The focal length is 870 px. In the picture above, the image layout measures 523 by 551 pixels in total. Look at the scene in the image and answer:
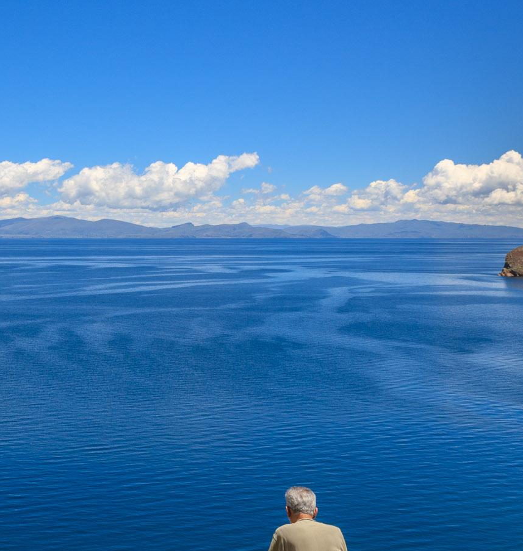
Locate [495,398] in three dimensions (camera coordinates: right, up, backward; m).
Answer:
(11.71, -6.35, -45.83)

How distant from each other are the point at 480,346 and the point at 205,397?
91.1 ft

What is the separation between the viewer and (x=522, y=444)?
3659cm

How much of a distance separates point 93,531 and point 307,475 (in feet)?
30.7

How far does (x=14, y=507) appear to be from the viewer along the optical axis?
26750 mm

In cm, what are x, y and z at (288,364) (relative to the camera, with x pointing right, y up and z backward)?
(159, -575, -5624)

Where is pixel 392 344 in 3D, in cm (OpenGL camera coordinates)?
(950, -525, -6637)

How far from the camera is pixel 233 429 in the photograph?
38.4 metres

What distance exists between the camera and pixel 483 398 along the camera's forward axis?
45.9m

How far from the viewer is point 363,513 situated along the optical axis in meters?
28.0

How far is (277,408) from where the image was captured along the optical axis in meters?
43.0

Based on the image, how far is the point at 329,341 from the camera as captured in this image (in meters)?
67.4

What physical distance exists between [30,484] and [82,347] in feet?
106

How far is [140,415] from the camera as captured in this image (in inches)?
1592

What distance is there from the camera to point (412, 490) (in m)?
30.5
